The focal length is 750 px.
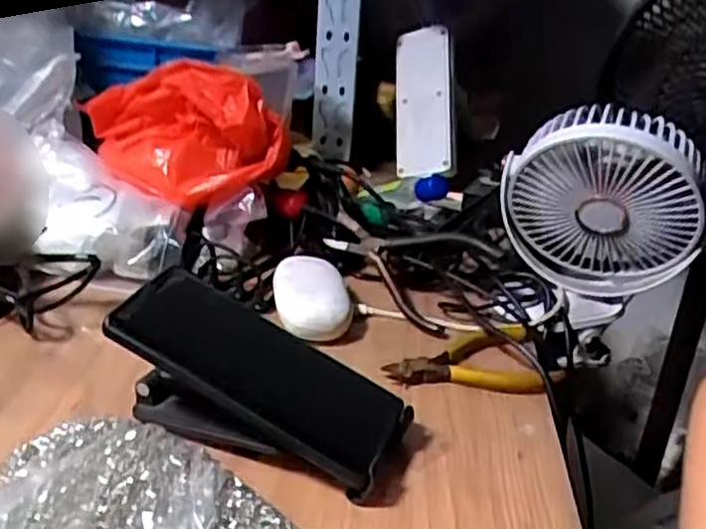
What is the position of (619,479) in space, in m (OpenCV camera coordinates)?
(0.320, 0.258, 0.893)

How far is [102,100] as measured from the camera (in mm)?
694

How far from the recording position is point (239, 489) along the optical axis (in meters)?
0.364

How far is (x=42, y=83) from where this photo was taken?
0.661m

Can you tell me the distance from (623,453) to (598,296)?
912mm

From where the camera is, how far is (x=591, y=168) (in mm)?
570

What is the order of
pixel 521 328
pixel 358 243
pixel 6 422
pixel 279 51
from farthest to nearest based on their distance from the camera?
pixel 279 51 → pixel 358 243 → pixel 521 328 → pixel 6 422

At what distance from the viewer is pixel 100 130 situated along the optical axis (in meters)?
0.722

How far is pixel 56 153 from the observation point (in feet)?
2.183

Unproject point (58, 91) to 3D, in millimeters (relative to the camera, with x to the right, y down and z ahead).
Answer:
(-265, -155, 670)

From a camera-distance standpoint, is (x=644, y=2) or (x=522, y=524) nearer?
(x=522, y=524)

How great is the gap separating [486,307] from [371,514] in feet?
0.830

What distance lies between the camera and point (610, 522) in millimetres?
835

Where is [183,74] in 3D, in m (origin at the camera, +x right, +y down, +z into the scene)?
(-0.140, -0.157, 0.615)

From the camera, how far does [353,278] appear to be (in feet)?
2.143

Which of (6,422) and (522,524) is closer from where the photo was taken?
(522,524)

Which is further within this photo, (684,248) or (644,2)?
(644,2)

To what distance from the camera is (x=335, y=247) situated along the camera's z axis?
0.630 metres

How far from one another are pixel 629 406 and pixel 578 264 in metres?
0.909

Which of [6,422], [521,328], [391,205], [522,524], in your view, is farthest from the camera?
[391,205]

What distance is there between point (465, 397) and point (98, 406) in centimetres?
23.4

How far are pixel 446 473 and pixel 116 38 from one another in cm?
80.7

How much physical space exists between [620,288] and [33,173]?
1.656 feet
